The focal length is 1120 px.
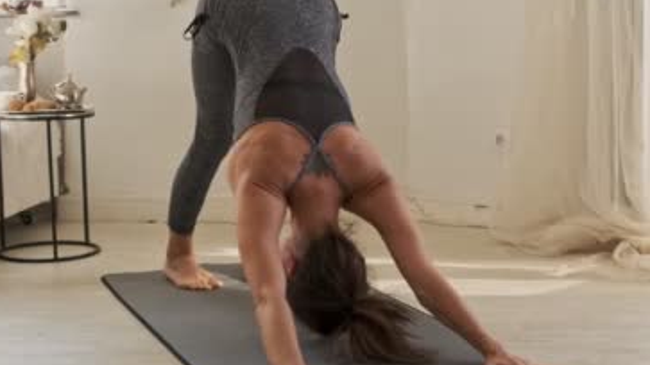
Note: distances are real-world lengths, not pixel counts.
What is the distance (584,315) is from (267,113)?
3.58 feet

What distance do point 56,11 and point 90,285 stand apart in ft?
5.04

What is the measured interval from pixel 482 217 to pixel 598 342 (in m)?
1.81

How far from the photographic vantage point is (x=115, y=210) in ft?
15.9

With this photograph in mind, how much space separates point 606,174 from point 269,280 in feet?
6.60

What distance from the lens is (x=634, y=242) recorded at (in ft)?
12.3

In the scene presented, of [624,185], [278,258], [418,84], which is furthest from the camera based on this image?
[418,84]

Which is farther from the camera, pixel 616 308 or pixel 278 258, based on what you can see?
pixel 616 308

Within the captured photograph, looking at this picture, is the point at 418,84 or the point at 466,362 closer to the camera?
the point at 466,362

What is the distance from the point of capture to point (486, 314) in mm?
3030

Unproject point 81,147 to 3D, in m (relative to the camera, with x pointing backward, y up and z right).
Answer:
(-4.38, 0.14, -0.94)

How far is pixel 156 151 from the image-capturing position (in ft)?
15.8

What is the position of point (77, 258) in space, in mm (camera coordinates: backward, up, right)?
(-3985, -264, -859)

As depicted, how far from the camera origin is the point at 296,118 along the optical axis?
247cm

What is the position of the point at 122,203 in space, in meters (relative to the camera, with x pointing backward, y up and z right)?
(-4.83, -0.09, -0.86)

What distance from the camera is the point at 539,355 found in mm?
2602

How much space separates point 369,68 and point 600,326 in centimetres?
211

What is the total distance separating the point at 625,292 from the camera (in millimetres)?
3273

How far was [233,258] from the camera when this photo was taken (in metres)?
3.96

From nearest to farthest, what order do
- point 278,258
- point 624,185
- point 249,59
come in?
point 278,258 < point 249,59 < point 624,185

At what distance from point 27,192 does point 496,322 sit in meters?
2.14

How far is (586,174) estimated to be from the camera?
4003 mm

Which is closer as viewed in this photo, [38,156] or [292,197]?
[292,197]
